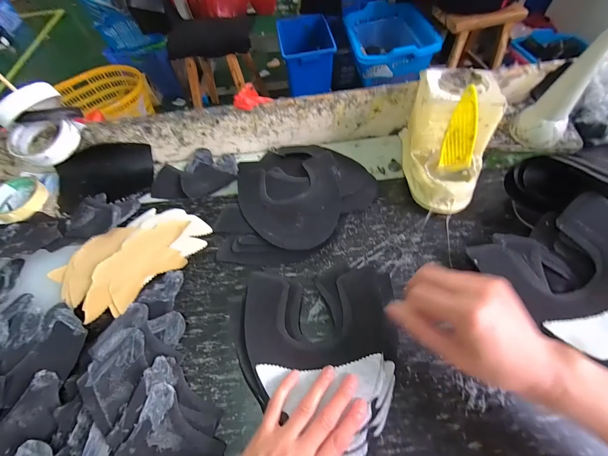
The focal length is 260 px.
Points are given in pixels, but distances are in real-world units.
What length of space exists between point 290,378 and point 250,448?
68 mm

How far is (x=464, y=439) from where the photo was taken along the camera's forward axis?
10.87 inches

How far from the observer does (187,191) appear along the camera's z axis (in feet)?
1.506

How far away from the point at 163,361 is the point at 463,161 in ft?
1.538

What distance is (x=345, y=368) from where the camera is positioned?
29.3 cm

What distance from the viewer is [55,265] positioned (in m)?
0.388

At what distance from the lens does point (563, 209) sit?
0.330 m

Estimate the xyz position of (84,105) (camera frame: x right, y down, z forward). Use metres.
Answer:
(-1.311, -0.731, 1.580)

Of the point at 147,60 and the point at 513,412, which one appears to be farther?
the point at 147,60

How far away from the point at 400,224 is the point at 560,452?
11.48 inches

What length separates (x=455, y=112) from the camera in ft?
1.089

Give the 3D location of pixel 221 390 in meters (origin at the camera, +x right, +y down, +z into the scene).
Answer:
(-0.096, 0.189, 0.308)

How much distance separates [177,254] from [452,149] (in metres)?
0.418

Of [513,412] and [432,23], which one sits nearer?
[513,412]

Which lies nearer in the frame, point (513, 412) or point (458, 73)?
point (513, 412)

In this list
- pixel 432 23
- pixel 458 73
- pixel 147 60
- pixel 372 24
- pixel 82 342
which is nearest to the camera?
pixel 82 342

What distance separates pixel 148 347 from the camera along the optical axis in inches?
12.85

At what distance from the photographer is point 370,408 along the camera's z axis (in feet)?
0.895

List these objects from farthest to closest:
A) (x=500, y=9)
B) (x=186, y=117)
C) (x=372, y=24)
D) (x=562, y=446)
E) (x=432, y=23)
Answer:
(x=372, y=24), (x=432, y=23), (x=500, y=9), (x=186, y=117), (x=562, y=446)

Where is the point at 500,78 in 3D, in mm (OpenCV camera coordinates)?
(348, -264, 468)

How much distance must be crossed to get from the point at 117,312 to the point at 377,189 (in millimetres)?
410

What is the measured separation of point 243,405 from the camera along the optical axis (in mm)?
300

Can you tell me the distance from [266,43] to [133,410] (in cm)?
256.6
